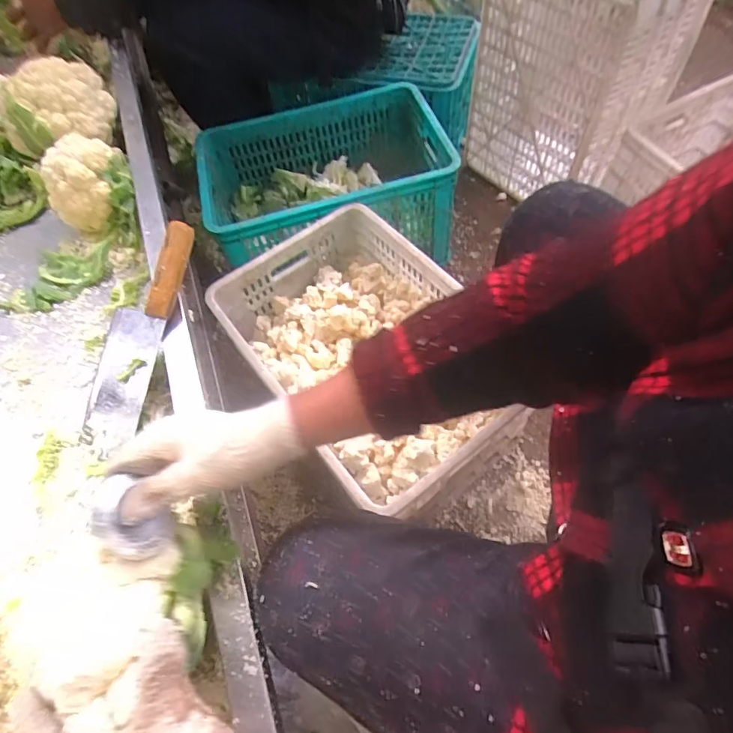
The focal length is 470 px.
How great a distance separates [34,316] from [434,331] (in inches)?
24.52

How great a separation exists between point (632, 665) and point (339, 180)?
111.8 centimetres

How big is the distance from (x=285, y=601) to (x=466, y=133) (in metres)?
1.437

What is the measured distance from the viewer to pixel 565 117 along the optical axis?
145.5 cm

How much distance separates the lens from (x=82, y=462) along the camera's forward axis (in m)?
0.553

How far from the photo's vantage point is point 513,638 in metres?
0.355

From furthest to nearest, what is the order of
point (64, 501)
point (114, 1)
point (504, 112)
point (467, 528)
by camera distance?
point (504, 112)
point (114, 1)
point (467, 528)
point (64, 501)

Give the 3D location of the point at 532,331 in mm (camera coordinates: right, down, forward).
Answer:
(114, -24, 324)

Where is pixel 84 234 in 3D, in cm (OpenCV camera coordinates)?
(-44.8, -20.9, 74.8)

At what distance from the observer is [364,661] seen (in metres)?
0.356

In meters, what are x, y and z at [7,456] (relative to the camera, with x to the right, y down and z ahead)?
(-0.439, 0.110, 0.577)

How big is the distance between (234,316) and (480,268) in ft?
1.930

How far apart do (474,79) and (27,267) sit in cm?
110.5

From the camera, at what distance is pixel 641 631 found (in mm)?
216

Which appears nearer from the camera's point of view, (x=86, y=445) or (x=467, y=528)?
(x=86, y=445)

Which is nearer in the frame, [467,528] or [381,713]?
[381,713]

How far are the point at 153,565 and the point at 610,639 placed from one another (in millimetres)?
313

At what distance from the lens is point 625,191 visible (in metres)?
1.101

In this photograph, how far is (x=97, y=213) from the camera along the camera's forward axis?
711 mm

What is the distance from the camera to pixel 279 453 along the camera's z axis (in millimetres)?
377

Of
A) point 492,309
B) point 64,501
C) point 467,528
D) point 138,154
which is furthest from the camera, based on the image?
point 467,528

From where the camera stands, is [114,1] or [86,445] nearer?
[86,445]

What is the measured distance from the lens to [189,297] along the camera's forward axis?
82.7cm
